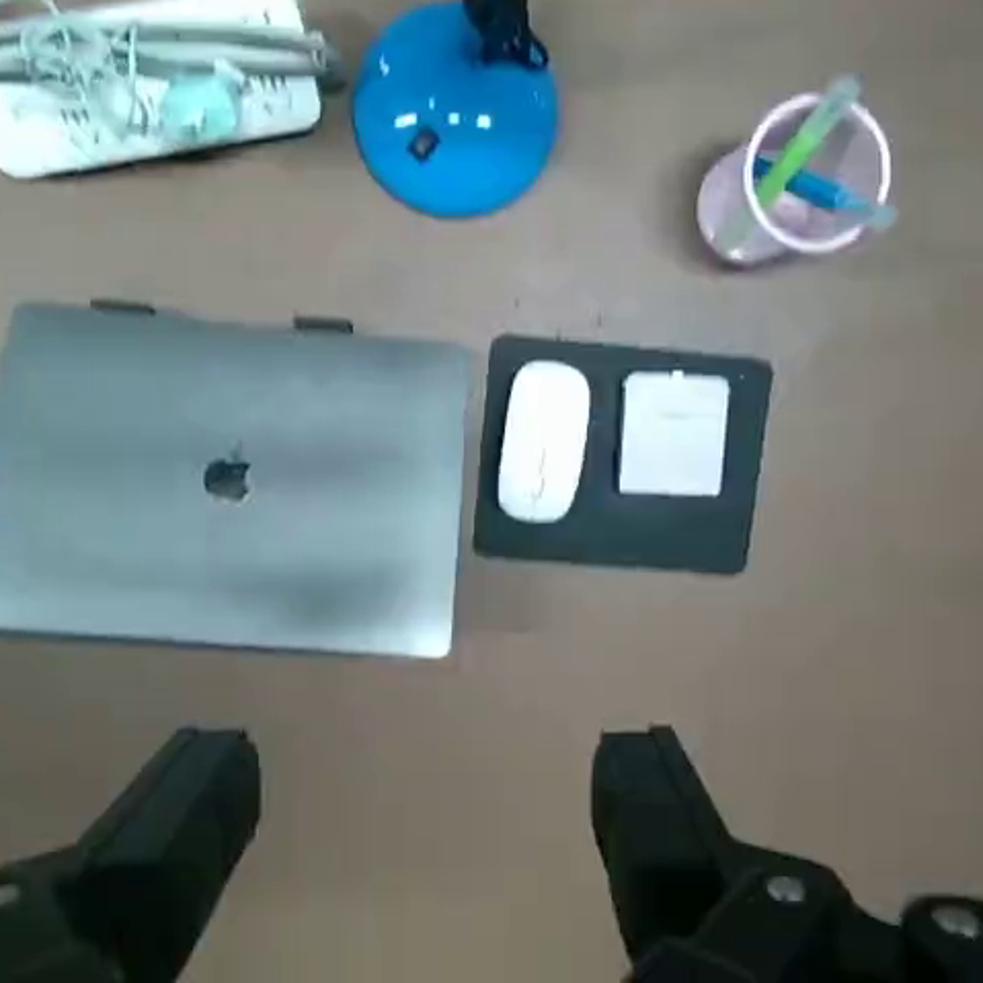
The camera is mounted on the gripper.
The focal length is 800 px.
- Which object is larger in real-world size, the white oval mouse or the grey laptop?
- the grey laptop
- In the photo, does the grey laptop lie right or left of the blue desk lamp?
- left
- If the white oval mouse were picked up and set down at the grey laptop, which way would it have moved across the image: left or right?
- left
- Regarding the picture, is the blue desk lamp down or up from the grey laptop?
- up
